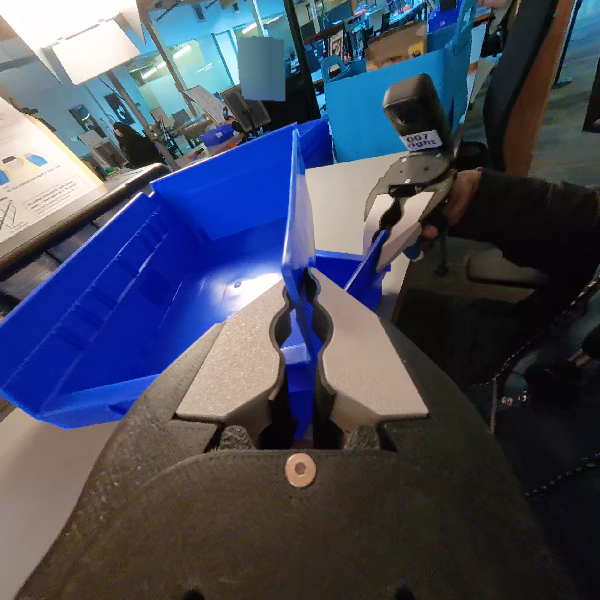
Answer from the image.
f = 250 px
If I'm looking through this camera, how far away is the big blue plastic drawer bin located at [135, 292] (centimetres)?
26.7 centimeters

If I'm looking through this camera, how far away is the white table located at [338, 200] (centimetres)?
58.0 centimeters

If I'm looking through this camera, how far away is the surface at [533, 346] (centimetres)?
30.7 centimeters

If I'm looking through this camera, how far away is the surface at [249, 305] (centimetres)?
10.5 centimeters

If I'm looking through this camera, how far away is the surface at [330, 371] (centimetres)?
7.6 centimeters

